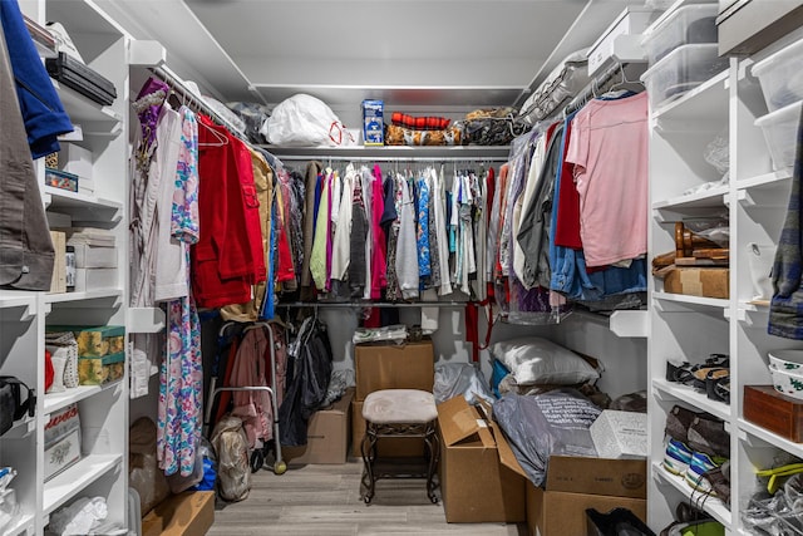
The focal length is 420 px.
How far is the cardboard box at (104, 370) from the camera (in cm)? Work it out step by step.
Edge pixels: (77, 371), (124, 366)
Real span ≈ 15.6 cm
Span in the image = √((124 − 77)² + (371 − 366)²) = 47 px
Depth = focal length × real span ÷ span in the image = 420 × 15.6 ÷ 47 = 139.4 cm
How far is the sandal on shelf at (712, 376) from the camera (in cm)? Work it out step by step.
Edge pixels: (693, 385), (728, 368)
Real span ≈ 12.4 cm
Span in the image = √((728 − 693)² + (385 − 368)²) = 39 px
Depth = focal length × real span ÷ span in the image = 420 × 12.4 ÷ 39 = 133.5 cm
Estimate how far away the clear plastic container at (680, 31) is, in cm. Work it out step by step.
Edge pixels: (643, 44), (716, 18)
Real span ≈ 23.8 cm
Span in the image = √((716 − 643)² + (44 − 18)²) = 77 px
Depth = focal length × real span ÷ span in the image = 420 × 23.8 ÷ 77 = 129.8 cm
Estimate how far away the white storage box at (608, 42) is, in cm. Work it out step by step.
Edge pixels: (651, 8), (591, 75)
Real span ≈ 32.7 cm
Span in the image = √((651 − 591)² + (75 − 8)²) = 90 px
Depth = focal length × real span ÷ span in the image = 420 × 32.7 ÷ 90 = 152.6 cm
